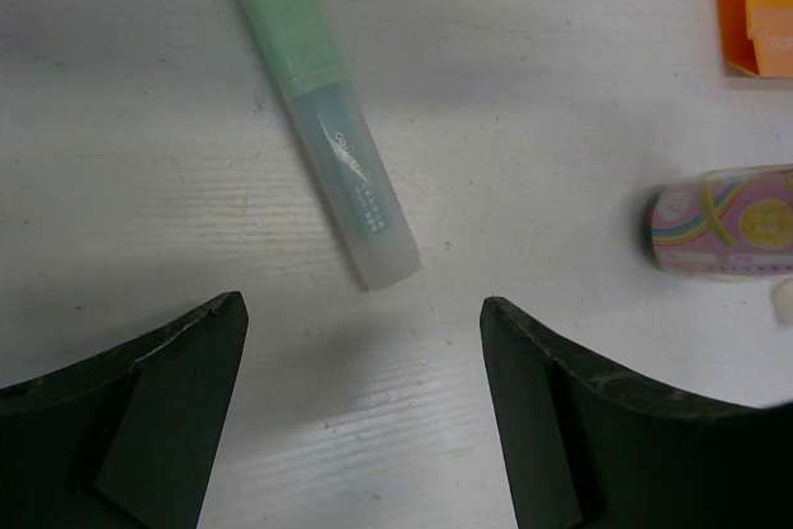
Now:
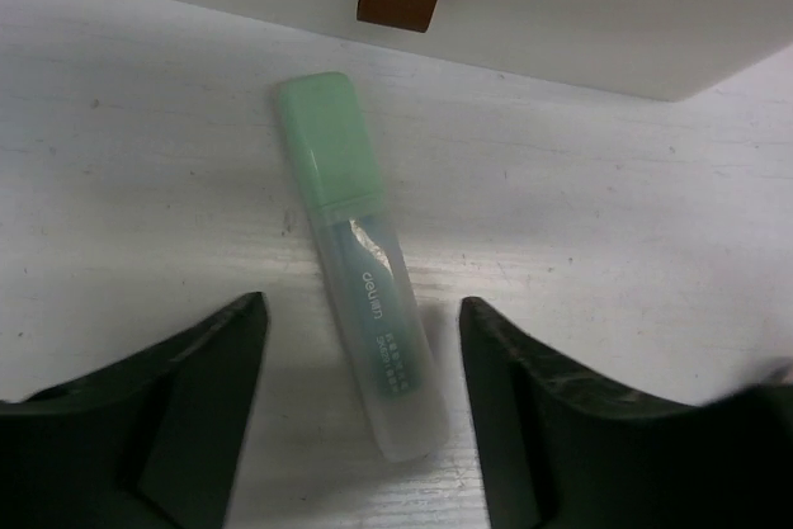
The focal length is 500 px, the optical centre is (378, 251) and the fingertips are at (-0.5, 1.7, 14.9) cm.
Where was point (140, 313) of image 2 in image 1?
[137, 192]
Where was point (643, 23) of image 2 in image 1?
out of view
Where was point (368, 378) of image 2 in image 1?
[350, 226]
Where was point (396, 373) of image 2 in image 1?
[373, 215]
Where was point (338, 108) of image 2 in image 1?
out of view
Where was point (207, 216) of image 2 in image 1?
[184, 99]
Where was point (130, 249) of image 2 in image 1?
[116, 134]
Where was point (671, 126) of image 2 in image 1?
[566, 1]
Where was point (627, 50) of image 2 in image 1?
out of view
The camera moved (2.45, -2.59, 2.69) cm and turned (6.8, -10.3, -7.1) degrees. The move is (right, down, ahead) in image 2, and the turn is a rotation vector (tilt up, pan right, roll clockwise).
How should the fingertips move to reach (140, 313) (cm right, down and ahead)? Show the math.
Match in image 1: (137, 192)
Lens distortion: small
Corrected for the turn = (137, 192) rotated by (-6.8, 10.3, 7.1) degrees = (246, 232)
Disparity in x = 246 − 140 = 106 px
Pixels from centre = 246 − 378 = -132 px
Depth = (focal length × move right − pixels from centre × move ahead) / disparity = (500 × 2.45 − (-132) × 2.69) / 106 = (1225 − (-355.08)) / 106 = 1580.08 / 106 = 14.9 cm
Right of the camera = (x − centre x) × depth / focal length = (140 − 378) × 14.9 / 500 = -7.1 cm
Down from the camera = (y − centre y) × depth / focal length = (313 − 251) × 14.9 / 500 = 1.8 cm
Offset = (right, down, depth) − fingertips = (-7.1, 1.8, 14.9) − (-0.5, 1.7, 14.9) = (-6.6, 0.1, 0.0) cm
Between the fingers? no
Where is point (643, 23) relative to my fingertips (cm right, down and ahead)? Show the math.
Match in image 1: out of view, so can't triangulate
Depth by eye ≈ 14.2 cm
Right of the camera = (x − centre x) × depth / focal length = (643 − 378) × 14.2 / 500 = 7.5 cm
Down from the camera = (y − centre y) × depth / focal length = (23 − 251) × 14.2 / 500 = -6.5 cm
Offset = (right, down, depth) − fingertips = (7.5, -6.5, 14.2) − (-0.5, 1.7, 14.9) = (8.0, -8.2, -0.7) cm
Between the fingers? no
